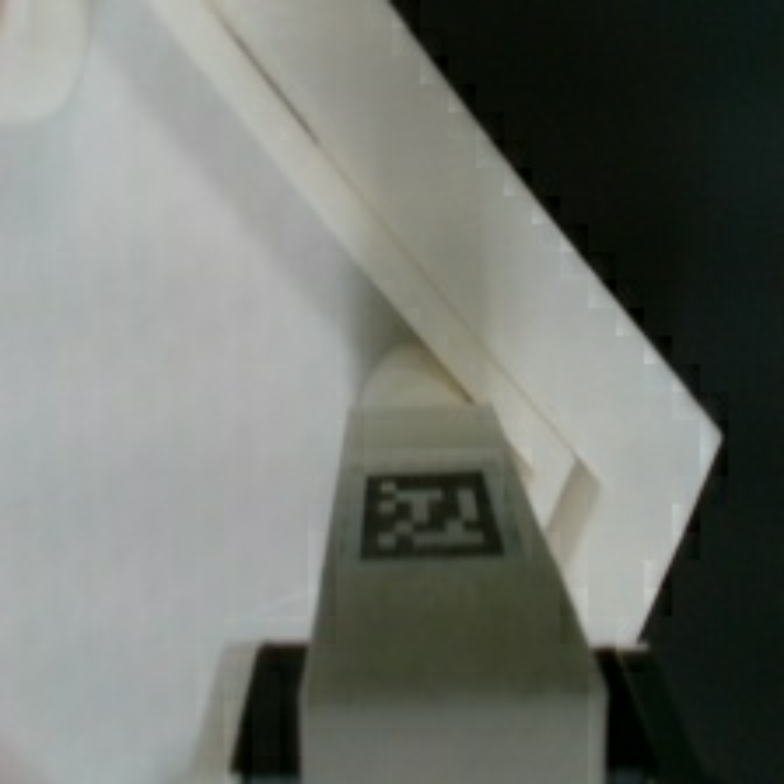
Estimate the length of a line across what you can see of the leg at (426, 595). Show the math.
Physical size ≈ 3.1 cm
Opposite edges: (323, 595), (568, 595)
Size in pixels = 568 − 323 = 245 px
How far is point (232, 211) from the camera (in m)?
0.14
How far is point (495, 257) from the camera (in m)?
0.12
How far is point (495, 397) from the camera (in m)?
0.12
